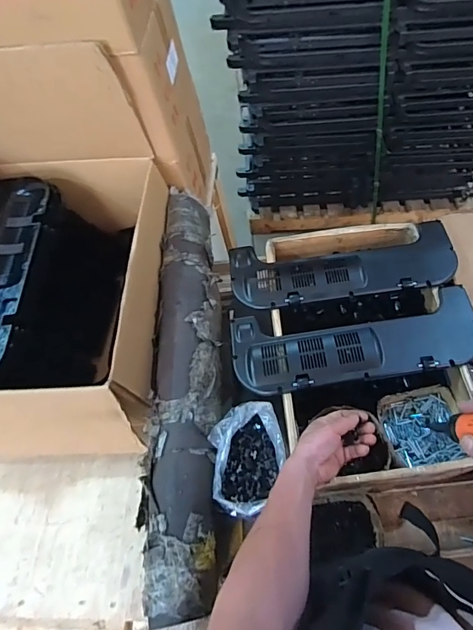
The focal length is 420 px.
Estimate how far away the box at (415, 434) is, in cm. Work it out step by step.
Edges: (378, 420), (455, 404)
True size ~ 16.0 cm
Apparent size = sqrt((455 - 378)**2 + (420 - 404)**2) = 79 px
Distance from the camera = focal length * true size / apparent size = 420 * 16.0 / 79 = 85.1 cm
